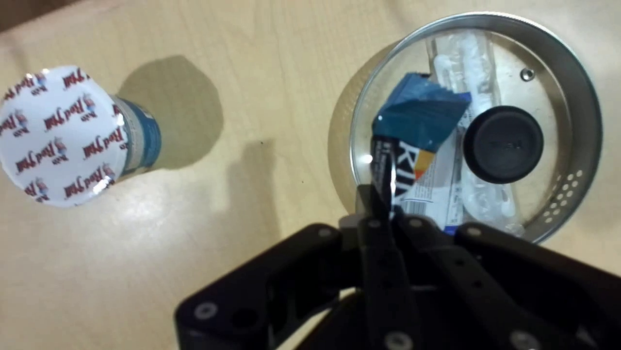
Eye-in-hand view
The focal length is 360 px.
Please compare the yoghurt at (63,136) and the lid at (585,141) and say which is nearer to the camera.
yoghurt

distance camera the spot at pixel (269,176)
[centimetres] No need to be exact.
34

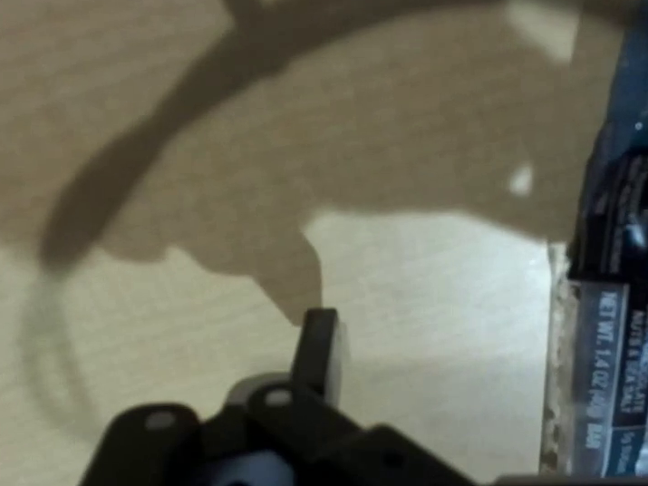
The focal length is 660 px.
distance camera the spot at pixel (490,333)
[centimetres] No need to be exact.
17

